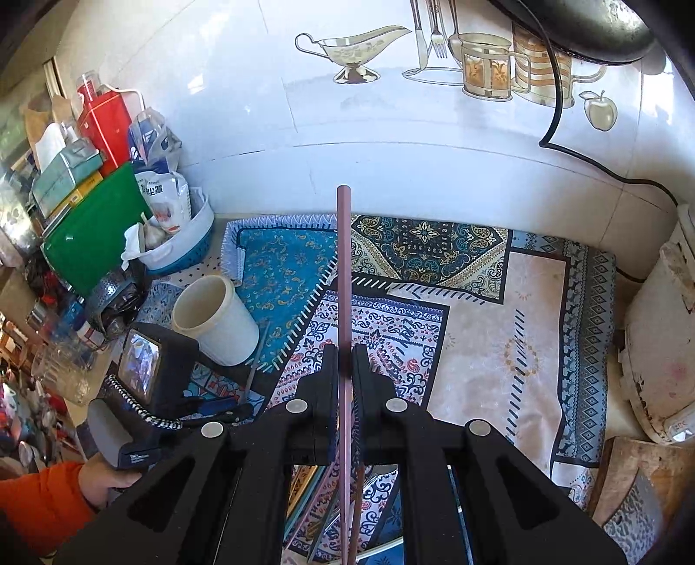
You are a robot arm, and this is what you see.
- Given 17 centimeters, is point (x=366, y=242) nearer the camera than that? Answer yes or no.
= No
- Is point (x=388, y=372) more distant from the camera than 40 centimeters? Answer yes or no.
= No
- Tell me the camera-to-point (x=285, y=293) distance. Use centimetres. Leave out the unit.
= 38.8
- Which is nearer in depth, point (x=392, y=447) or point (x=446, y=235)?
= point (x=392, y=447)
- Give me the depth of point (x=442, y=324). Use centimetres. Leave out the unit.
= 30.5
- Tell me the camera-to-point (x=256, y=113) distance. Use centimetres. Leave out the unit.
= 30.7
